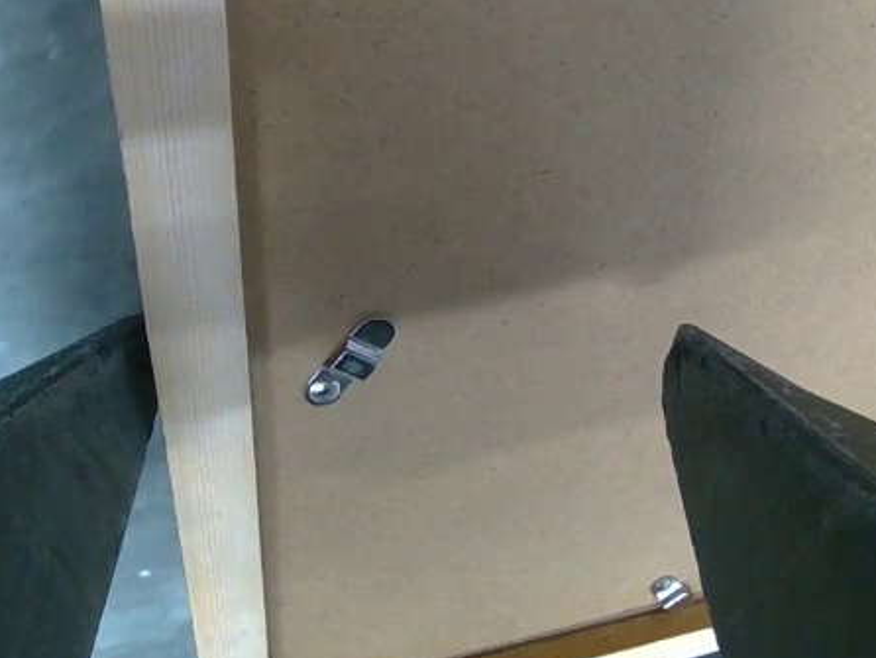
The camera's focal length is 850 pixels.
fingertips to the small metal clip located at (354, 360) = 0.016 metres
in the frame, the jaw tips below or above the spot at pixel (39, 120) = below
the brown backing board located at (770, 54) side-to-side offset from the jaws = right: 0.064 metres
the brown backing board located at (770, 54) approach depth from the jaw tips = 0.041 metres
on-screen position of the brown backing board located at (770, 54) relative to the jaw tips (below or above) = above
